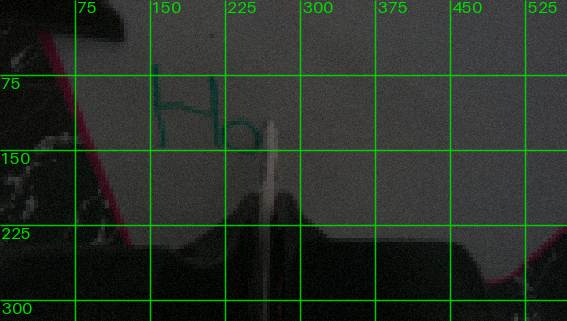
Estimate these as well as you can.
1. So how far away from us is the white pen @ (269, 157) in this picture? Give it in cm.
15.7 cm
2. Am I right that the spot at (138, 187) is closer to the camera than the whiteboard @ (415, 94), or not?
no
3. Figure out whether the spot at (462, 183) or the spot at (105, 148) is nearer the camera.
the spot at (105, 148)
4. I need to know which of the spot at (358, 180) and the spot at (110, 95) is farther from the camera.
the spot at (358, 180)
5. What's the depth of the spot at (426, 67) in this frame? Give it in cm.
17.4 cm
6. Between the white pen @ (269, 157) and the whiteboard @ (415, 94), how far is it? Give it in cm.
10.4 cm
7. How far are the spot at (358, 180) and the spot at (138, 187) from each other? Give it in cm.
17.1 cm
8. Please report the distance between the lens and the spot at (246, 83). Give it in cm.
17.6 cm
